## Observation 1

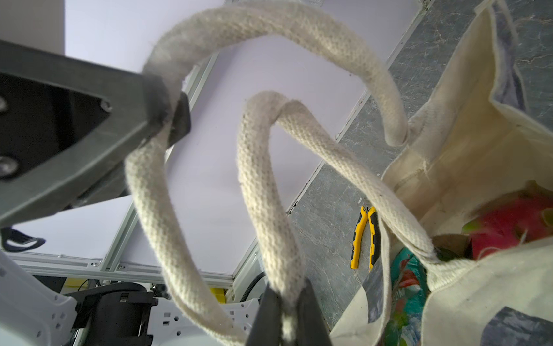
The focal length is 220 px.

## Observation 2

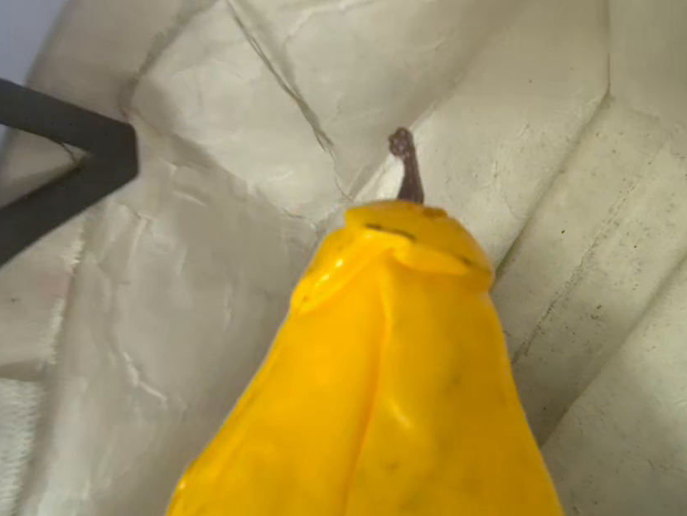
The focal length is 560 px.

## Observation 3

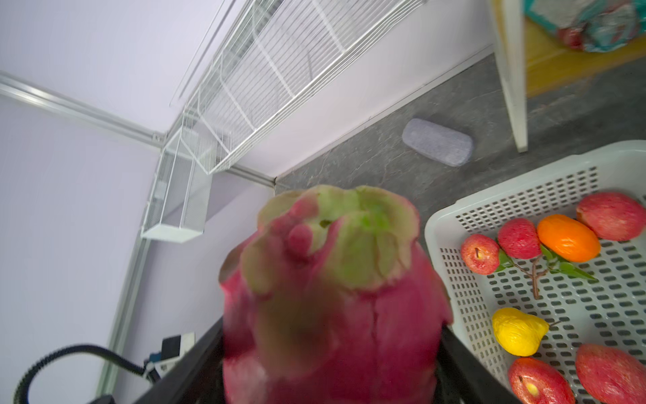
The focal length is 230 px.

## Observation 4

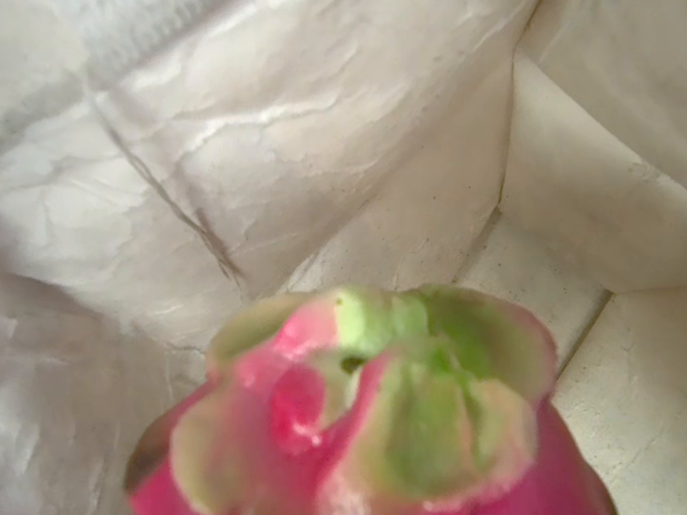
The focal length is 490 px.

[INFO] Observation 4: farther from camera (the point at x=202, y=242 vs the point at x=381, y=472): the point at x=202, y=242
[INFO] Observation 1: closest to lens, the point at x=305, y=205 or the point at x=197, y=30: the point at x=197, y=30
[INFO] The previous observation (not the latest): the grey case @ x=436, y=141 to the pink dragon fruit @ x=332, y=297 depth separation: 410 mm
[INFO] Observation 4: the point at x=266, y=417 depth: 69 mm
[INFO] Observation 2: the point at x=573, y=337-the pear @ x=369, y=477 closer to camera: the pear @ x=369, y=477
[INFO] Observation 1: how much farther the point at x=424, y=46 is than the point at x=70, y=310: 217 mm
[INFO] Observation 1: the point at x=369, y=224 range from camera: 446 mm
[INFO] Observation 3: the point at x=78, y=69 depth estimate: 511 mm
